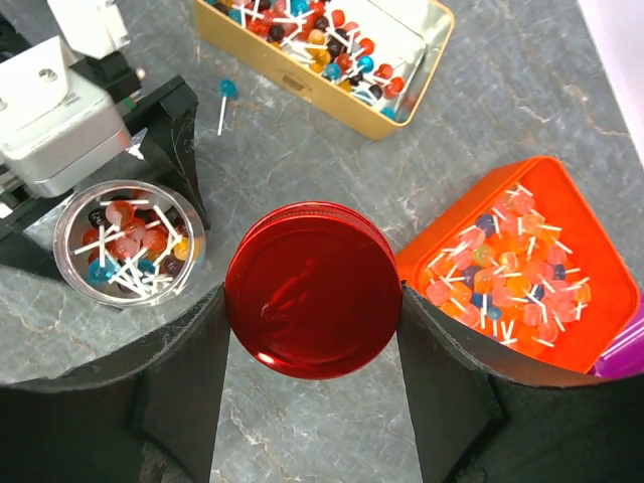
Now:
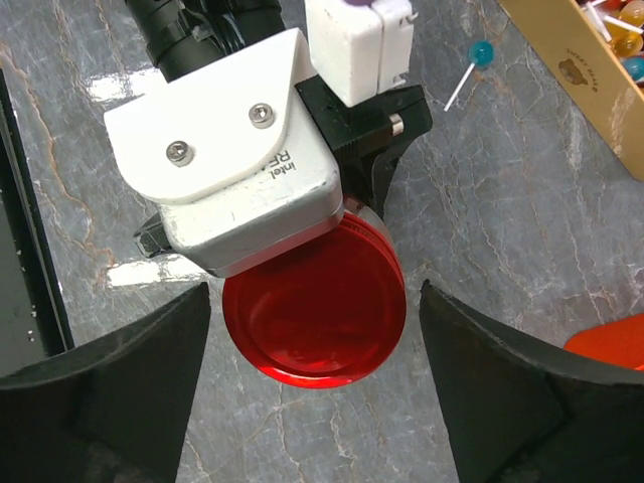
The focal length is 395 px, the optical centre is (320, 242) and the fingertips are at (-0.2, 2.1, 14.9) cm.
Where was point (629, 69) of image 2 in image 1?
[329, 72]
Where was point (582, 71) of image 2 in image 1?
[296, 80]
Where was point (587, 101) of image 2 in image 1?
[313, 99]
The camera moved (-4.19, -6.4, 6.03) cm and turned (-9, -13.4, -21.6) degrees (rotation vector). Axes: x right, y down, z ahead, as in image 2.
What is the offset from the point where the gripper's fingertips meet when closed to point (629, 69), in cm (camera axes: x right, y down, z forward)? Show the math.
In image 1: (329, 72)
Lens distortion: small
Without the rotation = (329, 72) rotated by (9, 13.4, 21.6) degrees = (512, 18)
Disparity in x = 512 - 629 = -117 px
Pixels from centre = 512 - 320 = 192 px
Depth = (focal length * move right - pixels from centre * move ahead) / disparity = (395 * (-4.19) - 192 * 6.03) / (-117) = (-1655.05 - 1157.76) / (-117) = -2812.81 / (-117) = 24.0 cm
Right of the camera ≈ 19.0 cm
Down from the camera ≈ -10.7 cm
From the fingertips = (right, down, depth) - fingertips = (19.0, -10.7, 24.0) - (-0.2, 2.1, 14.9) = (19.2, -12.8, 9.1) cm
Between the fingers? no
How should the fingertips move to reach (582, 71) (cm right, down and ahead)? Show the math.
In image 1: (296, 80)
Lens distortion: small
Without the rotation = (296, 80) rotated by (9, 13.4, 21.6) degrees = (471, 17)
Disparity in x = 471 - 582 = -111 px
Pixels from centre = 471 - 320 = 151 px
Depth = (focal length * move right - pixels from centre * move ahead) / disparity = (395 * (-4.19) - 151 * 6.03) / (-111) = (-1655.05 - 910.53) / (-111) = -2565.58 / (-111) = 23.1 cm
Right of the camera ≈ 15.5 cm
Down from the camera ≈ -10.2 cm
From the fingertips = (right, down, depth) - fingertips = (15.5, -10.2, 23.1) - (-0.2, 2.1, 14.9) = (15.7, -12.3, 8.2) cm
Between the fingers? no
